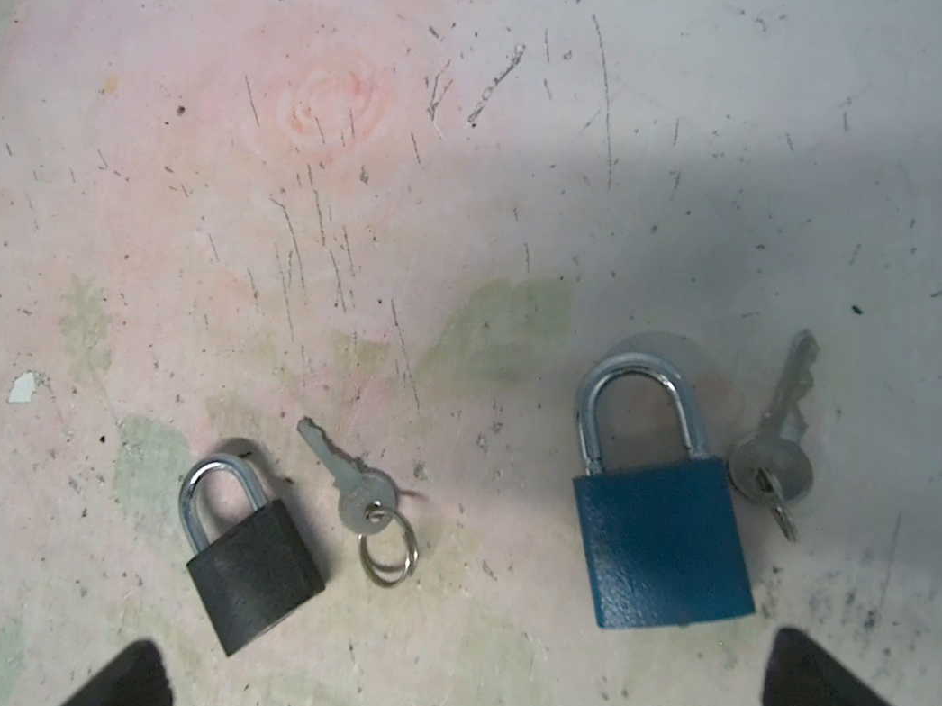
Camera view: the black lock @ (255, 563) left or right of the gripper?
Left
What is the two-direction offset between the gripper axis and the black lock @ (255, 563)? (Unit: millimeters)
55 mm left; 49 mm down
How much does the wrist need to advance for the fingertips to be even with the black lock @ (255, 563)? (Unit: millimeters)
65 mm
